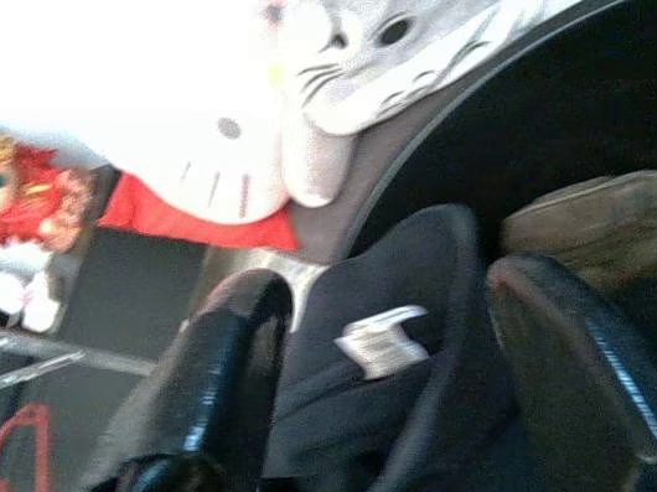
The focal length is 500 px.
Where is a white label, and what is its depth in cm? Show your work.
Pixel: (376, 341)
Opposite edges: (377, 315), (396, 372)
Size in pixels = √((396 − 377)² + (372 − 315)²) = 60 px
True size ≈ 2.7 cm
Distance = focal length × true size / size in pixels = 500 × 2.7 / 60 = 22.5 cm
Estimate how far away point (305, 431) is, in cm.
21.1
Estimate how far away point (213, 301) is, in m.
0.080
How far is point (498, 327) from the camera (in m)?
0.104
